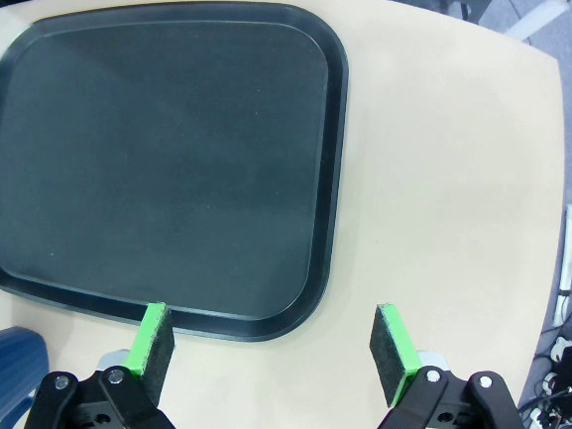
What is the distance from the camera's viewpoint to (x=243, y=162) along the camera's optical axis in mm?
274

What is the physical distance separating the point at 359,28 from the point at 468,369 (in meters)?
0.322

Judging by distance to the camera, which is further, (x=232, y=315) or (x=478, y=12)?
(x=478, y=12)

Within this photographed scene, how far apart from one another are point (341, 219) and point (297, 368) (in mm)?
129

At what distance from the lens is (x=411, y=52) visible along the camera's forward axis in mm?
277

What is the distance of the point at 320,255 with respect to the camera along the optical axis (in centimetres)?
26.8

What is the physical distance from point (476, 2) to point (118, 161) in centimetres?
106.2

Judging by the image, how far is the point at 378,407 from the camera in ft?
0.929

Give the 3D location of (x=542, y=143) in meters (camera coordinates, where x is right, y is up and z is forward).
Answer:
(0.248, 0.069, 0.279)

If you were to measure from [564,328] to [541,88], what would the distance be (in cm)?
136.4

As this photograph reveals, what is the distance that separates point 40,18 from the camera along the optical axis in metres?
0.275

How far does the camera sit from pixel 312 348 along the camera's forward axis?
28.2 cm

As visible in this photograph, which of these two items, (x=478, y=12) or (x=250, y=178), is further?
(x=478, y=12)

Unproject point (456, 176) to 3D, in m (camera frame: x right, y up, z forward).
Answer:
(0.144, 0.032, 0.279)

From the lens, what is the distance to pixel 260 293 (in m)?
0.276

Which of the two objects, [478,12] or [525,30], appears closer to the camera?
[525,30]

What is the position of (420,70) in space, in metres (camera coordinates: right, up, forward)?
(0.116, 0.124, 0.278)

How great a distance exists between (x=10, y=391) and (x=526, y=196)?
48.3cm

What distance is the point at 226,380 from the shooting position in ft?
0.926

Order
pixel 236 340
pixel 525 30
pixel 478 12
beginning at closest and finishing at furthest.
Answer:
pixel 236 340
pixel 525 30
pixel 478 12

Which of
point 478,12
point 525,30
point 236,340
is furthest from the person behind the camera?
point 478,12

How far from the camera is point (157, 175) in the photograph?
0.900ft

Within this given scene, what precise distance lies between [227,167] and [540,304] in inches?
12.66
